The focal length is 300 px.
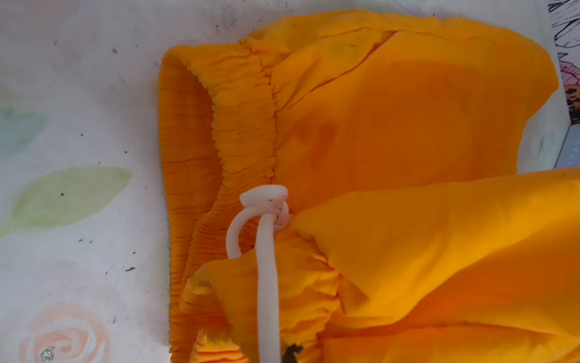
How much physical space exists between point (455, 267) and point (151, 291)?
0.159 metres

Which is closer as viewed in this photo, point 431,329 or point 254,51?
point 431,329

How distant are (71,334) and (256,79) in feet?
0.515

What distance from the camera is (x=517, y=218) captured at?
0.437ft

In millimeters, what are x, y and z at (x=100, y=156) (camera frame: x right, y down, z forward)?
(-98, -12, 153)

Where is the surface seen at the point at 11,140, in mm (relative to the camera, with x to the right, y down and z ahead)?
(-126, -17, 131)

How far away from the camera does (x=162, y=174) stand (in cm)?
17.2

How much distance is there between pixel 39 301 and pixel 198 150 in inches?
4.18

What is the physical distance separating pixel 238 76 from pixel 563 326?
0.594 ft

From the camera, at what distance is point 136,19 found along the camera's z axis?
15.9cm

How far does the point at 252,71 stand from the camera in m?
0.153

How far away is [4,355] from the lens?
0.134 metres

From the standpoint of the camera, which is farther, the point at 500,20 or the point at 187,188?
the point at 500,20

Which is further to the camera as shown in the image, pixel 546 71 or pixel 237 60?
pixel 546 71

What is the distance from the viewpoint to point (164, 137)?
16.7 cm

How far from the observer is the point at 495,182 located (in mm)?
138

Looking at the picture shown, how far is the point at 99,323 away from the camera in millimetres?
158

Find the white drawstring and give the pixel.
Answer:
(266, 296)
